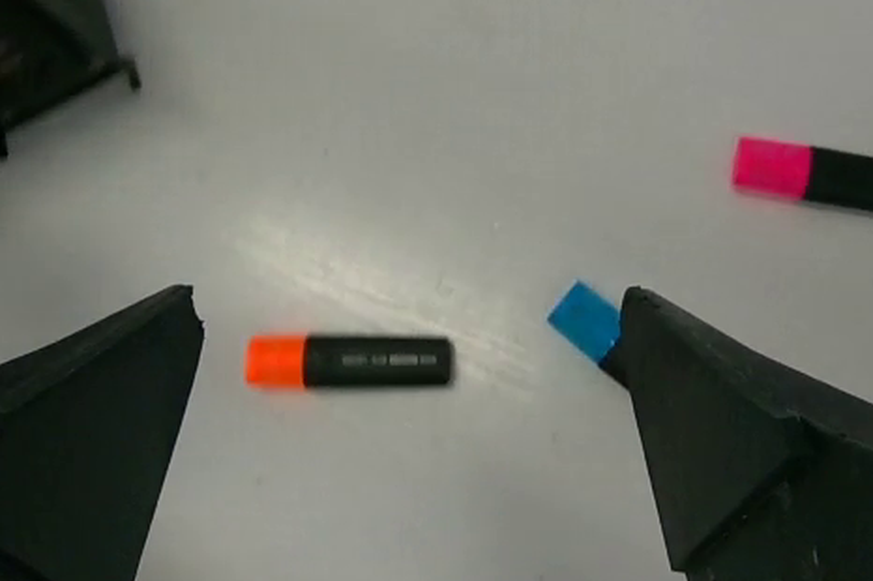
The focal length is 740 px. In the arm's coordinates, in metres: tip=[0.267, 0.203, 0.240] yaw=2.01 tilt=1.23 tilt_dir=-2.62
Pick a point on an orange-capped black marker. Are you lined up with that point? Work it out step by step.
Orange-capped black marker: pixel (317, 360)
Going straight down, the gripper lands at: (533, 404)
Gap right in the picture ≈ -0.103 m
Gap up in the picture ≈ 0.021 m
Picture right, in the arm's axes = (cos(yaw), sin(yaw)) = (cos(2.01), sin(2.01)) = (-0.425, 0.905)
Picture up, in the arm's axes = (-sin(yaw), cos(yaw)) = (-0.905, -0.425)
Move = gap right · picture right + gap up · picture up = -0.103 · (-0.425, 0.905) + 0.021 · (-0.905, -0.425) = (0.025, -0.102) m
Target = tip + move = (0.267, 0.203) + (0.025, -0.102) = (0.292, 0.101) m
Distance to move = √(0.025² + (-0.102)²) = 0.105 m
Lined up (within 0.02 m)? 0.105 ≥ 0.02, so no
